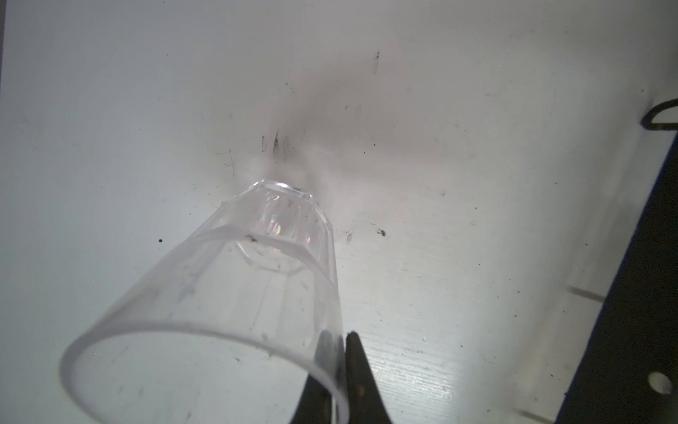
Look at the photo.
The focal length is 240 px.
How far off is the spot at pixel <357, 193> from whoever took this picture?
The spot at pixel <357, 193> sits about 17.3 cm away.
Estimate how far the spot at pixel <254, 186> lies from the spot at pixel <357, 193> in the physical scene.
roughly 7.7 cm
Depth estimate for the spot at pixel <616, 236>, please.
Estimated at 15.9 cm.
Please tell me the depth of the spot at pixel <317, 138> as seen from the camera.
Around 17.2 cm.
